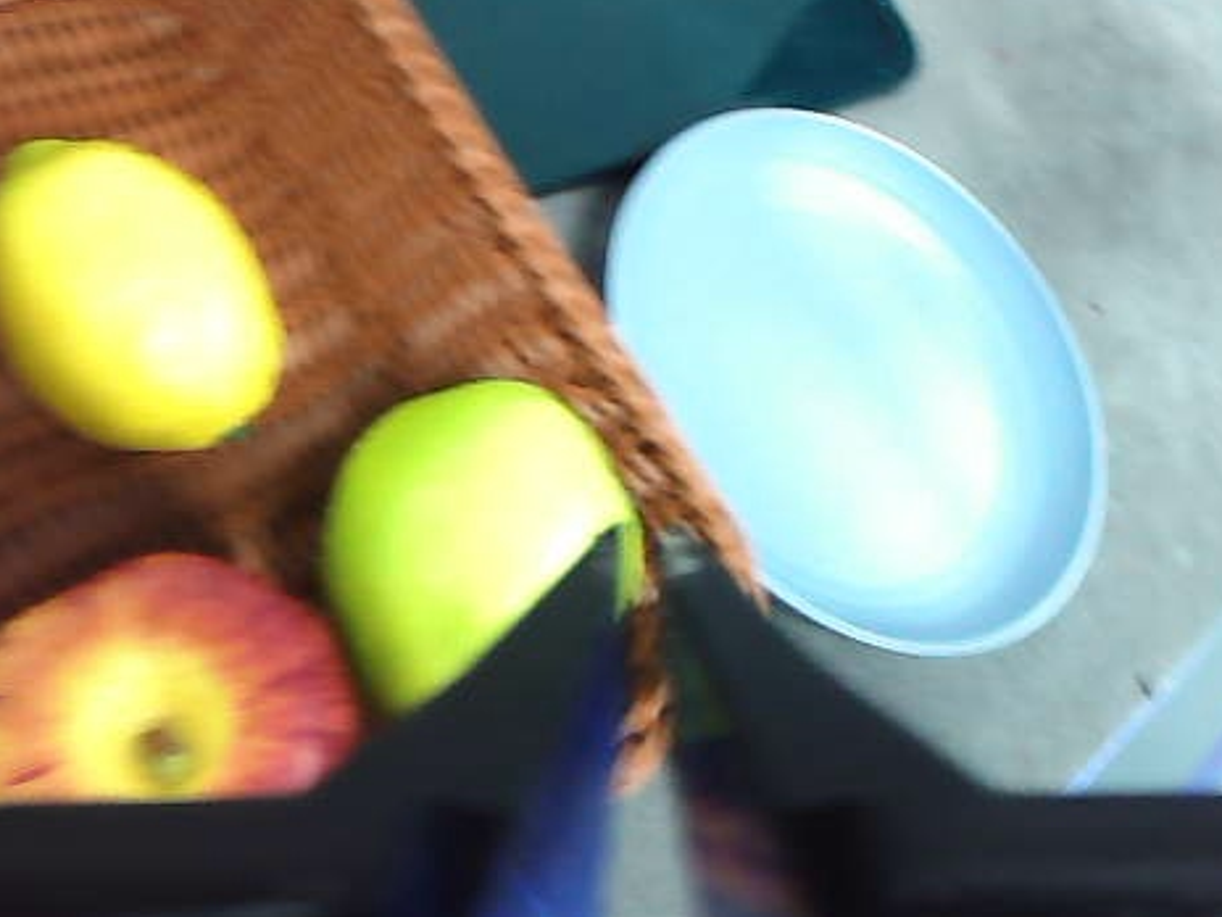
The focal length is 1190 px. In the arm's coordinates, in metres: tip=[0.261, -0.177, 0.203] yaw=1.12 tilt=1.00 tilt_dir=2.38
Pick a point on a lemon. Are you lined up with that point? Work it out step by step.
Lemon: at (125, 283)
Where the gripper would land if lowered straight down: (294, 847)
Gap right in the image ≈ -0.063 m
Gap up in the image ≈ 0.096 m
Image right, in the arm's axes = (cos(yaw), sin(yaw)) = (cos(1.12), sin(1.12)) = (0.436, 0.900)
Image up, in the arm's axes = (-sin(yaw), cos(yaw)) = (-0.900, 0.436)
Move = gap right * image right + gap up * image up = -0.063 * (0.436, 0.900) + 0.096 * (-0.900, 0.436) = (-0.114, -0.015) m
Target = tip + move = (0.261, -0.177) + (-0.114, -0.015) = (0.147, -0.192) m
Length of the move = sqrt((-0.114)^2 + (-0.015)^2) = 0.115 m
Lined up (within 0.02 m)? 0.115 >= 0.02, so no
